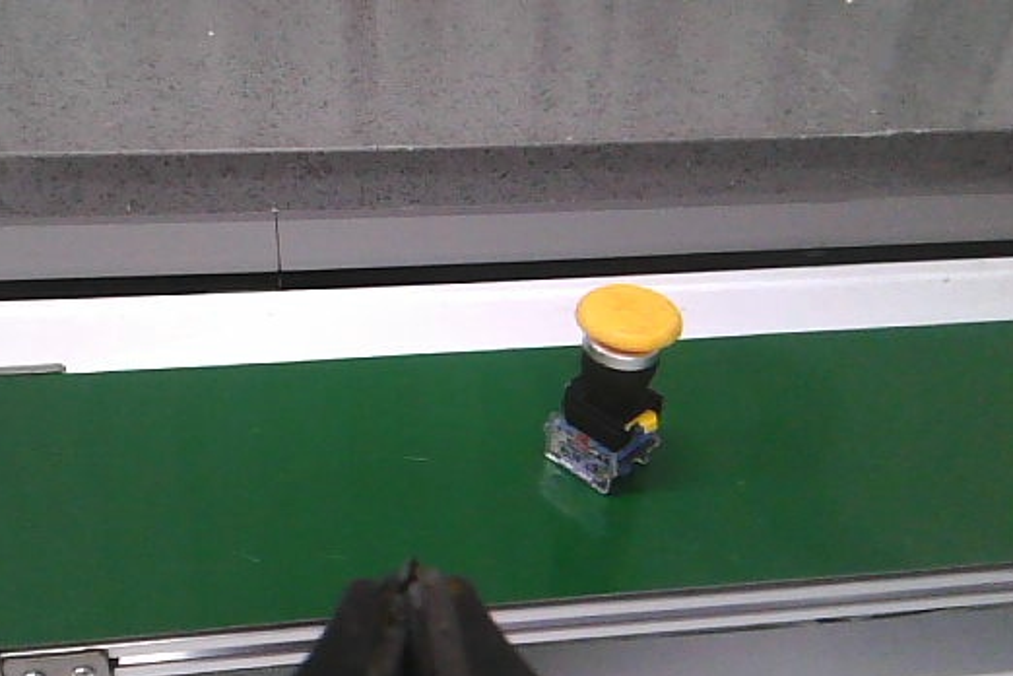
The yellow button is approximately 0.037 metres in width.
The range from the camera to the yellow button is 0.341 metres.
